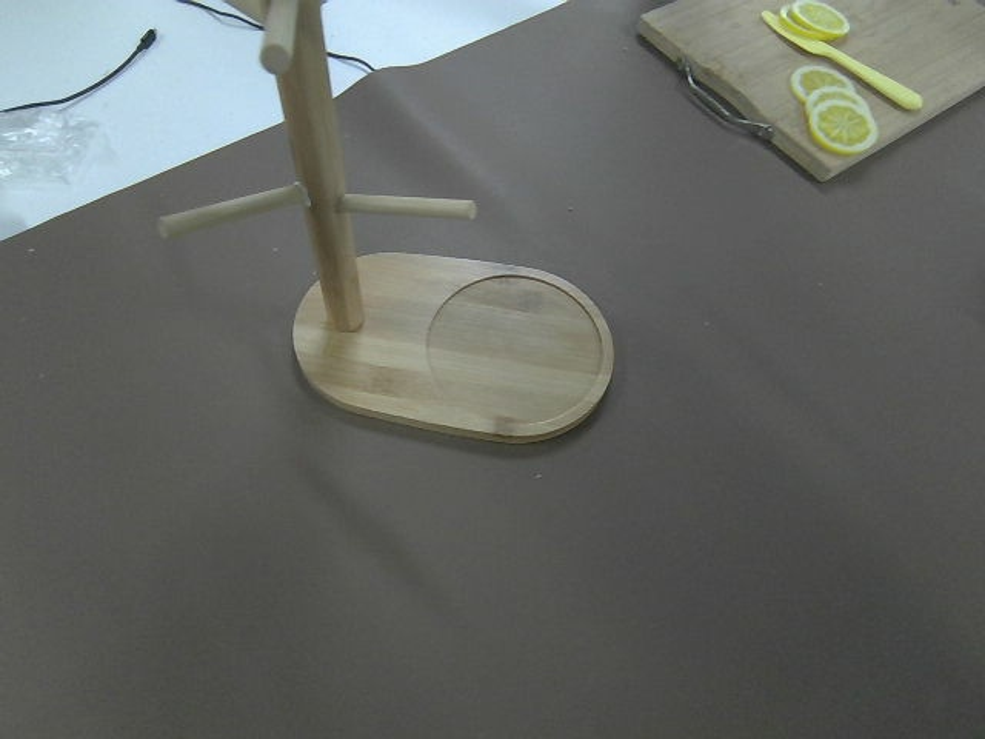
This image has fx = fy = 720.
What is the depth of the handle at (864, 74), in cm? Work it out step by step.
True size ~ 9.4 cm
Opposite edges: (828, 54), (921, 106)
Apparent size = sqrt((921 - 828)**2 + (106 - 54)**2) = 107 px
Depth = focal length * true size / apparent size = 720 * 9.4 / 107 = 63.3 cm
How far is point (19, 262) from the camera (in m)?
0.508
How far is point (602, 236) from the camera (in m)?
0.554
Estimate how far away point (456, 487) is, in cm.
44.1
